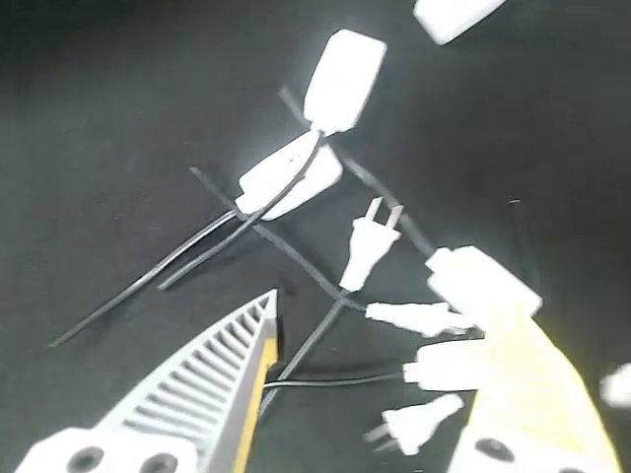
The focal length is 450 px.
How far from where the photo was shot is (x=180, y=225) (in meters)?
0.265

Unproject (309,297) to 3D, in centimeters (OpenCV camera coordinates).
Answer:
(0.2, 3.8, 25.9)

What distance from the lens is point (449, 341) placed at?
251mm

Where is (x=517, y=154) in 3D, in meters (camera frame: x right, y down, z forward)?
(0.125, -0.045, 0.264)

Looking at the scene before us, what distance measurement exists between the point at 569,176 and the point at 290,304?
0.178m

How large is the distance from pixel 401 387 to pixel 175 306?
0.137 m

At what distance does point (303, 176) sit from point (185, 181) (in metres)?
0.073

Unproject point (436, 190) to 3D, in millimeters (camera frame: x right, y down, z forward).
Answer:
(77, -24, 263)

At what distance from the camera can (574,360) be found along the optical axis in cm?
25.2

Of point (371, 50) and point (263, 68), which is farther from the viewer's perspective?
point (263, 68)

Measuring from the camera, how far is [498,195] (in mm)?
262

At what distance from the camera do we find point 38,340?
261mm

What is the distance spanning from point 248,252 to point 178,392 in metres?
0.175

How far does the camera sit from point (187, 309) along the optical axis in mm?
260

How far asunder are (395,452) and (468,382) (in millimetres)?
58

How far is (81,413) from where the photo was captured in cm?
25.6

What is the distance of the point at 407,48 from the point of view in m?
0.272

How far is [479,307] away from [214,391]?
187mm

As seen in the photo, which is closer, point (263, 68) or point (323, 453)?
point (323, 453)

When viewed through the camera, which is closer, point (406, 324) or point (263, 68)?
point (406, 324)

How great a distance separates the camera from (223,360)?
100mm
